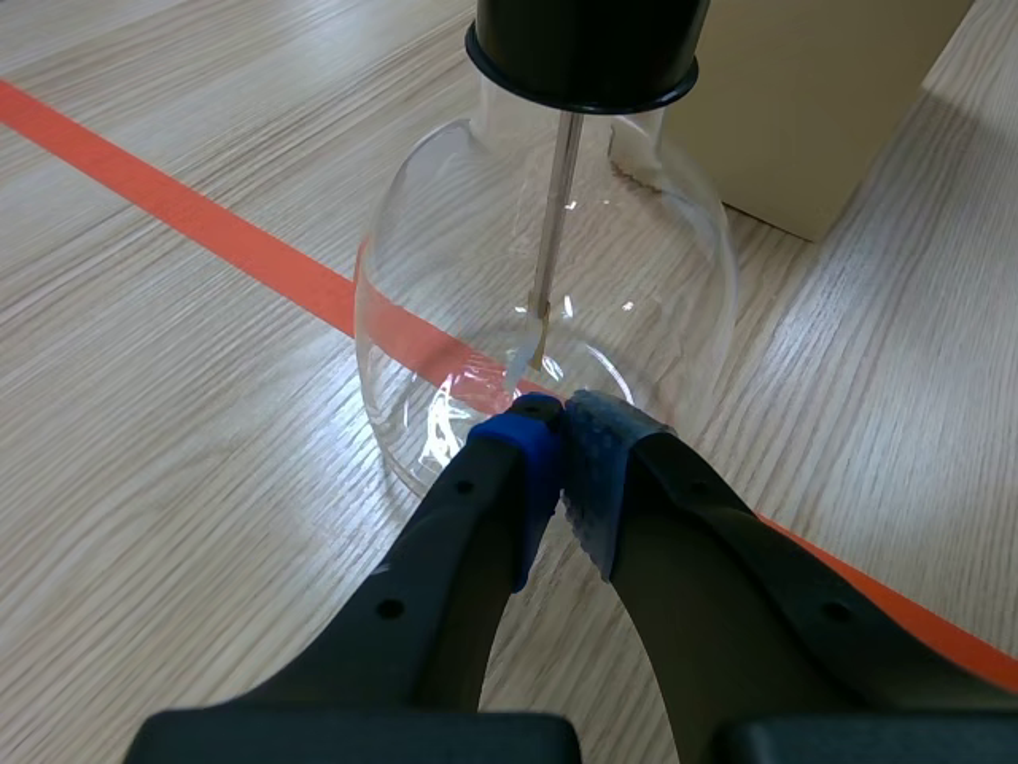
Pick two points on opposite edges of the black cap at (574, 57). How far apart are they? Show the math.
Physical size ≈ 3.6 cm
Edges: (470, 57), (694, 57)
Size in the image = 694 - 470 = 224 px
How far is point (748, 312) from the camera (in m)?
0.235
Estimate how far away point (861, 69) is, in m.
0.208
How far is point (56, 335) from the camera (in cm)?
20.7
